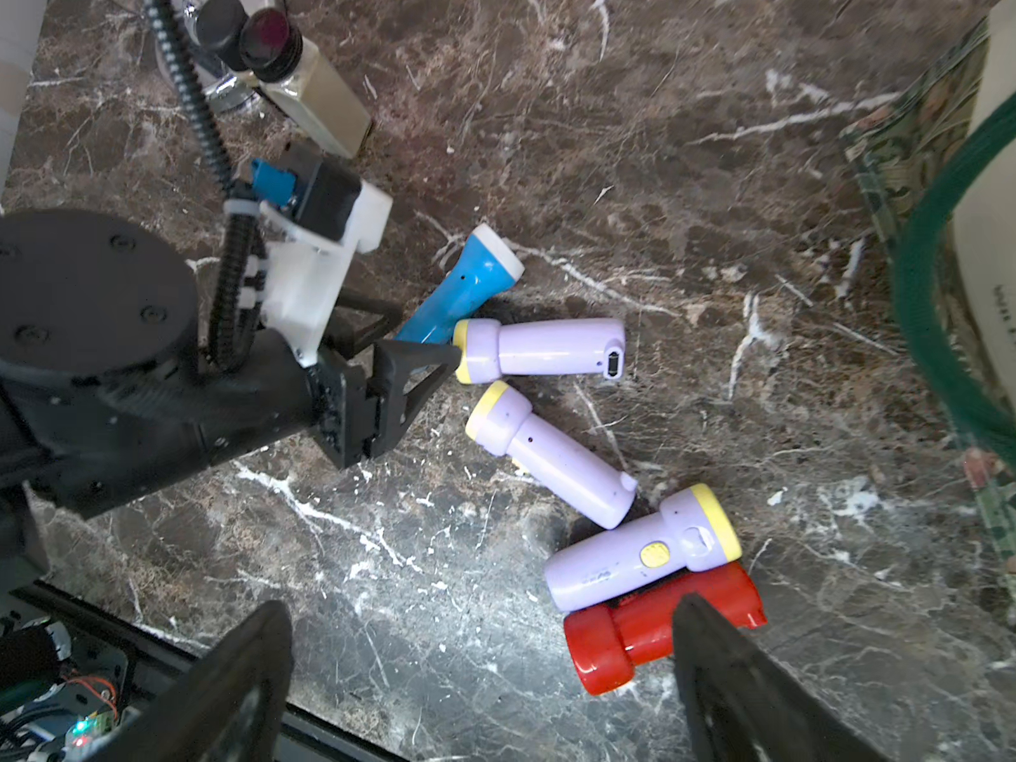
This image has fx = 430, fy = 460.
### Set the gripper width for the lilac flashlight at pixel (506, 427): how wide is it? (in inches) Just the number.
1.4

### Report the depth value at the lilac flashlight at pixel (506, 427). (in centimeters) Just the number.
29.2

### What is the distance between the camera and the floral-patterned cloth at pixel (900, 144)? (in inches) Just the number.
10.7

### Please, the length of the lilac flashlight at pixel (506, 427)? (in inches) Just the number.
4.6

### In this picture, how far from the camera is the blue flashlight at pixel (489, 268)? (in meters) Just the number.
0.305

